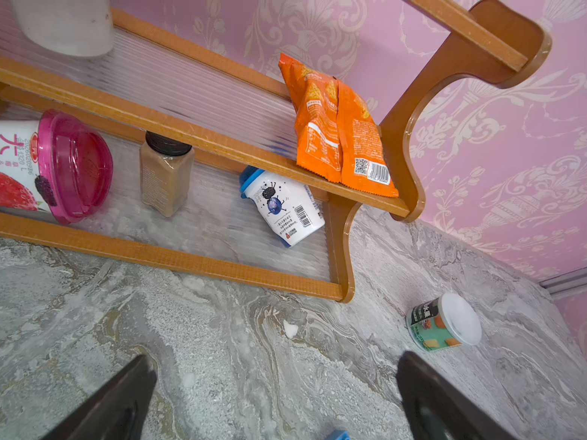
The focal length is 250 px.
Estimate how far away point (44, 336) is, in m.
0.22
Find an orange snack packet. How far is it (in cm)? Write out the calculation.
Location: (313, 86)
Edge pixels: (307, 67), (327, 179)
Apparent size = √((327 - 307)² + (179 - 67)²) = 114 px
True size ≈ 11.2 cm
Distance from the camera = focal length × true size / apparent size = 250 × 11.2 / 114 = 24.6 cm
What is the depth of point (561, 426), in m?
0.43
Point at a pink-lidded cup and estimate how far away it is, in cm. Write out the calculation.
Location: (27, 165)
Edge pixels: (4, 206), (23, 120)
Apparent size = √((23 - 4)² + (206 - 120)²) = 88 px
True size ≈ 7.4 cm
Distance from the camera = focal length × true size / apparent size = 250 × 7.4 / 88 = 21.0 cm
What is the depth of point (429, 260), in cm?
52.0
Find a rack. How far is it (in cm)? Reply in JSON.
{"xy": [119, 82], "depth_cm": 21.4}
